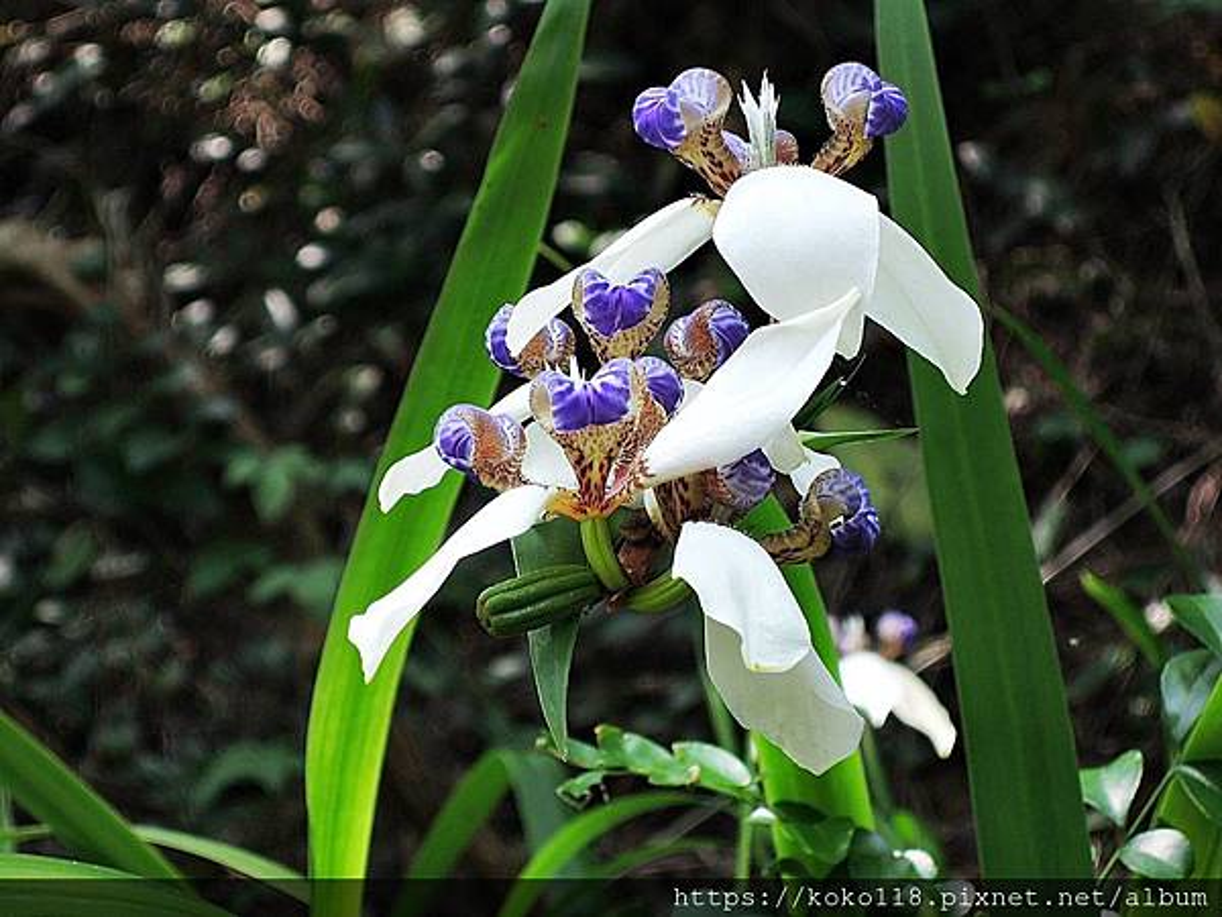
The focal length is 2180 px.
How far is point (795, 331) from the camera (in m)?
0.35
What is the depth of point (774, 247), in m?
0.36
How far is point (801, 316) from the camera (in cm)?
35.3
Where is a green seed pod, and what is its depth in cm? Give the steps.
Position in the image: (536, 600)
Edge pixels: (475, 616), (597, 581)
Size in the image = √((597 - 475)² + (616 - 581)²) = 127 px
Real size ≈ 2.2 cm
Distance = focal length · real size / size in the image = 2180 · 2.2 / 127 = 37.8 cm
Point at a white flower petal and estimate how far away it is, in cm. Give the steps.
Position in the image: (620, 261)
Edge pixels: (506, 331), (717, 204)
Size in the image = √((717 - 506)² + (331 - 204)²) = 246 px
Real size ≈ 4.6 cm
Distance = focal length · real size / size in the image = 2180 · 4.6 / 246 = 40.8 cm
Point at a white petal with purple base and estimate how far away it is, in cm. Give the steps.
Position in the image: (764, 649)
Edge pixels: (691, 522), (829, 765)
Size in the image = √((829 - 691)² + (765 - 522)²) = 279 px
Real size ≈ 4.6 cm
Distance = focal length · real size / size in the image = 2180 · 4.6 / 279 = 35.9 cm
